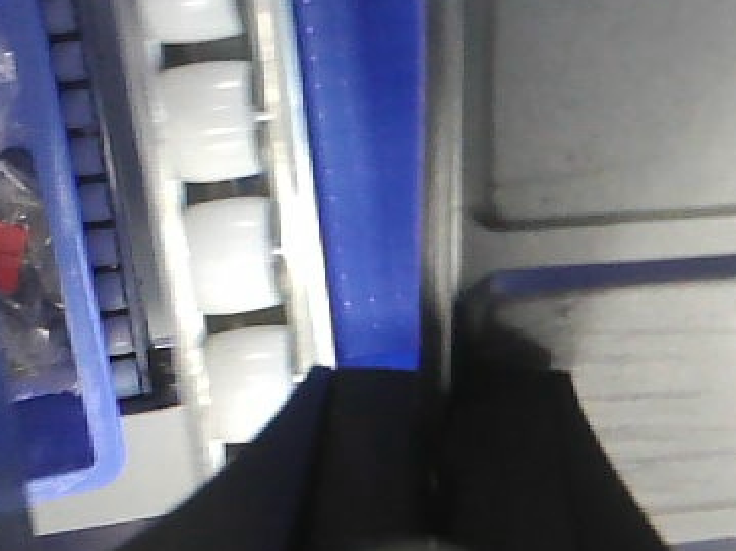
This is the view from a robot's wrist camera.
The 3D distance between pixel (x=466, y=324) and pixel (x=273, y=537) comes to 0.043 metres.
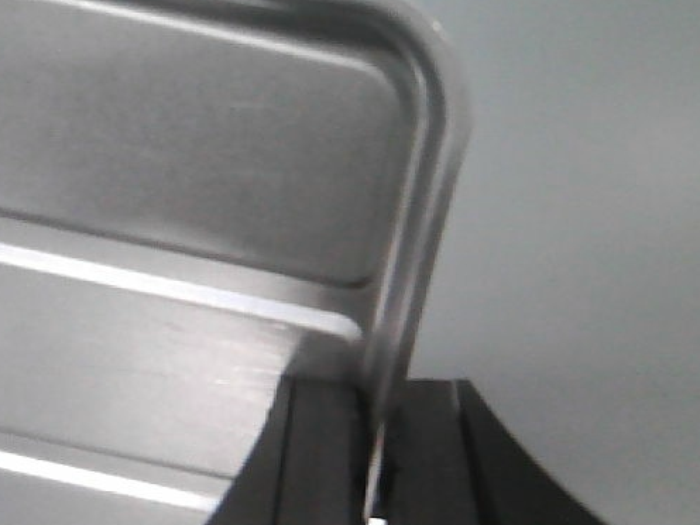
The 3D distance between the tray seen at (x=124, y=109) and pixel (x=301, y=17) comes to 0.033 metres.
